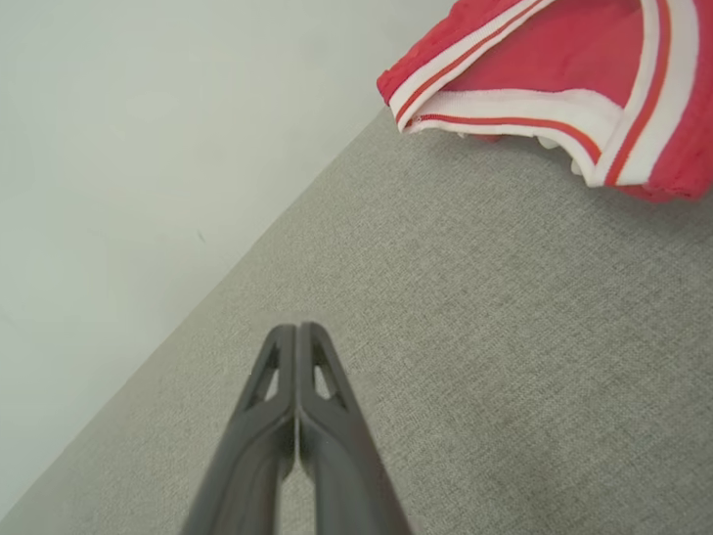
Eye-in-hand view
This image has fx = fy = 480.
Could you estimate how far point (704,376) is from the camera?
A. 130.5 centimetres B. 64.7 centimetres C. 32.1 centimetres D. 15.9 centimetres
D
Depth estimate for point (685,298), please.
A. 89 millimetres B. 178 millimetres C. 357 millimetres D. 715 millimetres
B
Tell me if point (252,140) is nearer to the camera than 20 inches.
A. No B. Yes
A
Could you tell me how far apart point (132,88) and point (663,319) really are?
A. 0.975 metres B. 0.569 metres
B
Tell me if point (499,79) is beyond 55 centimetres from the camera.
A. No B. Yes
A
